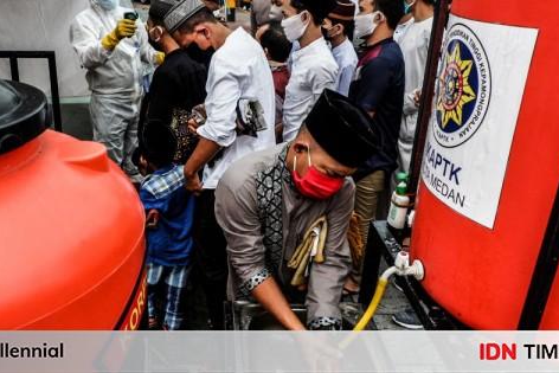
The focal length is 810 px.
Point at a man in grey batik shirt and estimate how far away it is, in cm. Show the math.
Position in the image: (291, 211)
Edge pixels: (268, 310), (332, 92)
Apparent size = sqrt((332 - 268)^2 + (310 - 92)^2) = 227 px
True size ≈ 76.4 cm
Depth = focal length * true size / apparent size = 810 * 76.4 / 227 = 272.6 cm
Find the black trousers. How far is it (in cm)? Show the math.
Position in the image: (211, 257)
Edge pixels: (204, 191), (218, 329)
Apparent size = sqrt((218 - 204)^2 + (329 - 191)^2) = 139 px
True size ≈ 60.3 cm
Depth = focal length * true size / apparent size = 810 * 60.3 / 139 = 351.4 cm
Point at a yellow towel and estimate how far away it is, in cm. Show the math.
Position in the image: (306, 250)
Edge pixels: (293, 284), (325, 217)
Apparent size = sqrt((325 - 293)^2 + (284 - 217)^2) = 74 px
True size ≈ 25.8 cm
Depth = focal length * true size / apparent size = 810 * 25.8 / 74 = 282.4 cm
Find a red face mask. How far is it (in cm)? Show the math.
Position in the image: (315, 182)
Edge pixels: (291, 172), (336, 191)
Apparent size = sqrt((336 - 291)^2 + (191 - 172)^2) = 49 px
True size ≈ 15.6 cm
Depth = focal length * true size / apparent size = 810 * 15.6 / 49 = 257.9 cm
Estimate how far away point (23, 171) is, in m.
1.961
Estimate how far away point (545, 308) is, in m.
1.897
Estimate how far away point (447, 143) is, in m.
2.008
